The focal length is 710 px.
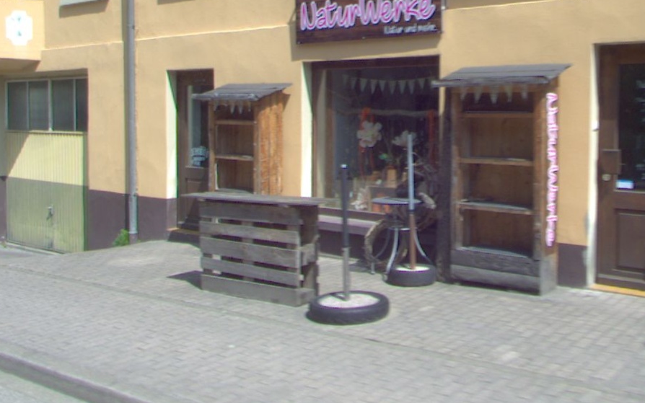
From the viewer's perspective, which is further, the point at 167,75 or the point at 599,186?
the point at 167,75

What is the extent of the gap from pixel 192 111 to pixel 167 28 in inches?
45.9

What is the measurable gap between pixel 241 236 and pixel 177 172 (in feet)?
13.5

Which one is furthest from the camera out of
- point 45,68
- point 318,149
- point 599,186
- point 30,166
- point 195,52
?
point 30,166

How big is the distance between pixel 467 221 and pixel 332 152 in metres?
2.71

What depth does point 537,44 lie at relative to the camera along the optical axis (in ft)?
20.4

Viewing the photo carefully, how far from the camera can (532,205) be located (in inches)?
246

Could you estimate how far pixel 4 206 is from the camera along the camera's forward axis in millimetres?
13588

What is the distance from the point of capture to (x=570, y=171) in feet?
20.2

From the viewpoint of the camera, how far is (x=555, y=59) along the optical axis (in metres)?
6.12

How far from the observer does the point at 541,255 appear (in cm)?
590

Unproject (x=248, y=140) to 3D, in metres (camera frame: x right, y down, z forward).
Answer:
(-0.89, -0.72, 8.79)

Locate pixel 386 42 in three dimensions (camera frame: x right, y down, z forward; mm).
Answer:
(675, -1611, 7344)

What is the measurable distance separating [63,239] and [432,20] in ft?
26.7

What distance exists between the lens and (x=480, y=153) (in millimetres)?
6584

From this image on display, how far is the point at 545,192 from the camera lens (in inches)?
231

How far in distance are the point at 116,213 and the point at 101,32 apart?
2620mm

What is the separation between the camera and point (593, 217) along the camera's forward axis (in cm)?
611

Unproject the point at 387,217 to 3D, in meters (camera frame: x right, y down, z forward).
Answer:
(0.71, 0.16, 7.76)

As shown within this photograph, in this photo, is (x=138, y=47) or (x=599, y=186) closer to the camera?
(x=599, y=186)

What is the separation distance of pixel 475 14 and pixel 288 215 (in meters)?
2.61

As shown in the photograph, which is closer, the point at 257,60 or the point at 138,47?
the point at 257,60

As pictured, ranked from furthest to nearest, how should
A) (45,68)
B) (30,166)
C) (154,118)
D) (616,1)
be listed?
(30,166)
(45,68)
(154,118)
(616,1)
